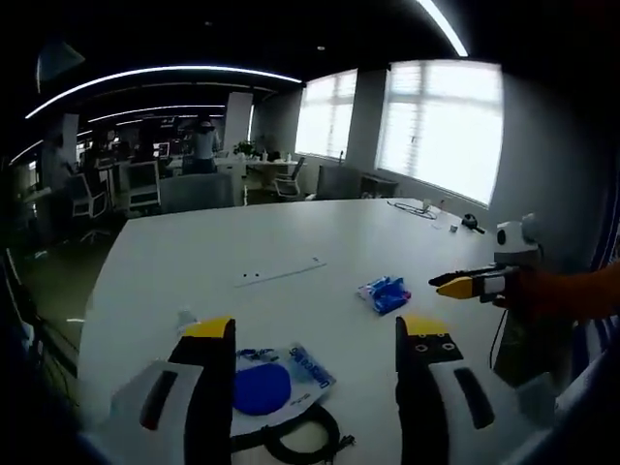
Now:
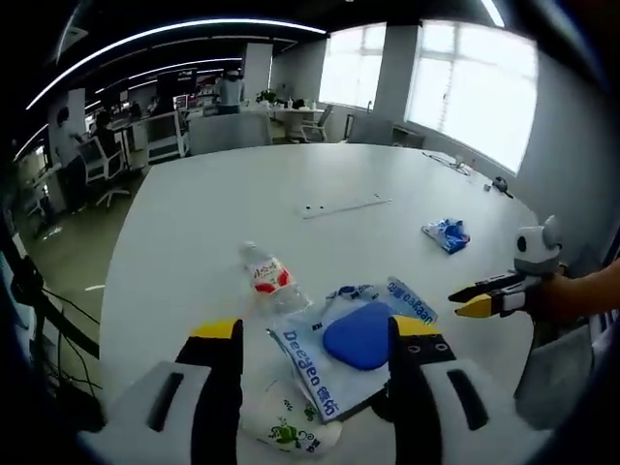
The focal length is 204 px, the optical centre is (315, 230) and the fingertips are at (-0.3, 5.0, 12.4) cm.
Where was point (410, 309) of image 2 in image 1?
[307, 372]
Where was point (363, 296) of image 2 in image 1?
[262, 358]
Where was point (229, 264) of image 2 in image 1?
[170, 324]
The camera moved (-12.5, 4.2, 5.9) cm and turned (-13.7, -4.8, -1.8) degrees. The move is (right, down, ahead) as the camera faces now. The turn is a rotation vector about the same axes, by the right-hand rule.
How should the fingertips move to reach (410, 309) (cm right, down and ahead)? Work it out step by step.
Match in image 1: (307, 372)
Lens distortion: too large to triangulate
Depth ≈ 24.5 cm
Right of the camera ≈ 13.1 cm
Down from the camera ≈ 10.9 cm
Offset = (right, down, depth) - fingertips = (13.1, 10.9, 24.5) - (-0.3, 5.0, 12.4) = (13.4, 5.9, 12.1) cm
Between the fingers? no
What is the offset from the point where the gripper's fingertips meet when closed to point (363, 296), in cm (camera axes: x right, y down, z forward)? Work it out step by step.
Match in image 1: (262, 358)
Lens distortion: too large to triangulate
Depth ≈ 25.5 cm
Right of the camera ≈ 6.4 cm
Down from the camera ≈ 8.8 cm
Offset = (right, down, depth) - fingertips = (6.4, 8.8, 25.5) - (-0.3, 5.0, 12.4) = (6.7, 3.8, 13.1) cm
Between the fingers? no
